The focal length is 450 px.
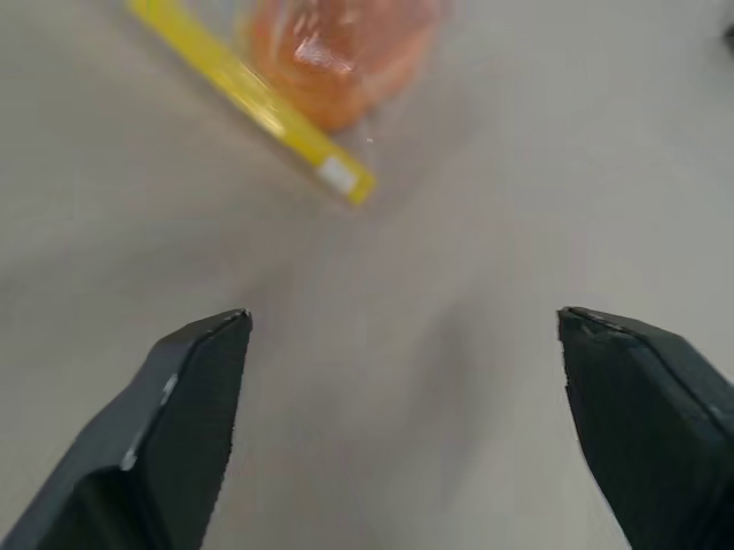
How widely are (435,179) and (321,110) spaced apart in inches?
1.87

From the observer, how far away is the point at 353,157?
0.154 m

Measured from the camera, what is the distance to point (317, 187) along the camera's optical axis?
0.471 feet

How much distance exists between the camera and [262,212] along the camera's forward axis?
13.2 centimetres

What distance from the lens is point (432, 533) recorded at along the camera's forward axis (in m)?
0.108

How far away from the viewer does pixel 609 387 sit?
0.076 metres

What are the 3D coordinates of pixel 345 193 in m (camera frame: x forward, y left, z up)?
(0.147, 0.005, 0.027)

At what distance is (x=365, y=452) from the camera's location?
0.370ft

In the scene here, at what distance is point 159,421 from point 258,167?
94 mm

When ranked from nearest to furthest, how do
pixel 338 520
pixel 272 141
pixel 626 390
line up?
1. pixel 626 390
2. pixel 338 520
3. pixel 272 141

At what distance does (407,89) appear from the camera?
0.581 ft

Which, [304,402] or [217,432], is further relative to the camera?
[304,402]

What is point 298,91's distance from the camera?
15.4 centimetres

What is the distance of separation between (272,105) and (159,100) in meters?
0.034

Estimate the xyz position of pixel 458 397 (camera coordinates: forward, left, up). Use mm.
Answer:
(132, -28, -36)

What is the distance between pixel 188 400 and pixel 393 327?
0.251 ft

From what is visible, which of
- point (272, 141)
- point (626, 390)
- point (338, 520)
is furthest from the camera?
point (272, 141)

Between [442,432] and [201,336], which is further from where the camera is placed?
[442,432]

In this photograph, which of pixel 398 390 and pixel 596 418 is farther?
pixel 398 390

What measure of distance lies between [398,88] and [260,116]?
0.060m

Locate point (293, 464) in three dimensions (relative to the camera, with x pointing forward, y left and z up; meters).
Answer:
(0.097, 0.015, -0.041)

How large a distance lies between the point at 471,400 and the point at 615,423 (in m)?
0.061

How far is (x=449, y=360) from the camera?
0.448 feet
